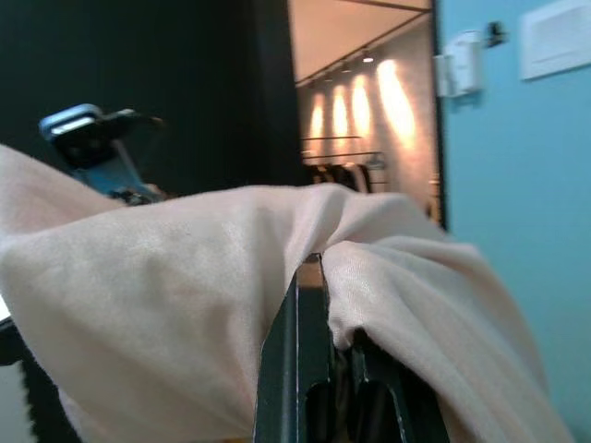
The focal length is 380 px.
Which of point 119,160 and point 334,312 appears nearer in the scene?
point 334,312

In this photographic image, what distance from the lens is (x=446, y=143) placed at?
62.7cm

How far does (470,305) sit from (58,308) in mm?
105

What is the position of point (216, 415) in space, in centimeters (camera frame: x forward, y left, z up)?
(9.0, 1.9, -4.8)

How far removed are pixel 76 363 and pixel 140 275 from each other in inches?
1.03

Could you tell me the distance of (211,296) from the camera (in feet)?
0.296

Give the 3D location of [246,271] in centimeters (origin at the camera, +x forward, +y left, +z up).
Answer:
(9.4, 1.2, -1.4)

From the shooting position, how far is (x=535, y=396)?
0.251 feet

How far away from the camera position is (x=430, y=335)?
73 mm

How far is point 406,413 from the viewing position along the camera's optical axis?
60 millimetres

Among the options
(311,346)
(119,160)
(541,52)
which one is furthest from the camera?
(541,52)

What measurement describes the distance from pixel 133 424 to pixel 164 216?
55mm

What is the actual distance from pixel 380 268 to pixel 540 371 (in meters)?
0.054

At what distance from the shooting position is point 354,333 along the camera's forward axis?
70 mm

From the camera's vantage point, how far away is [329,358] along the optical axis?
67mm

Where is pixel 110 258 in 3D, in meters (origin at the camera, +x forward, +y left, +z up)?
(0.091, 0.045, -0.010)

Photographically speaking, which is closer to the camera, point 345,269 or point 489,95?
point 345,269

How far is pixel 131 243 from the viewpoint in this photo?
0.094m

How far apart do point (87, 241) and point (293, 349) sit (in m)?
0.060

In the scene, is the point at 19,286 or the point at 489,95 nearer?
the point at 19,286

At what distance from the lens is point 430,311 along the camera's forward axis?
0.262ft

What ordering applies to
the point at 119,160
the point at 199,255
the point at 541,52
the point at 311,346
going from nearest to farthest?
1. the point at 311,346
2. the point at 199,255
3. the point at 119,160
4. the point at 541,52

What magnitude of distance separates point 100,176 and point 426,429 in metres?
0.309
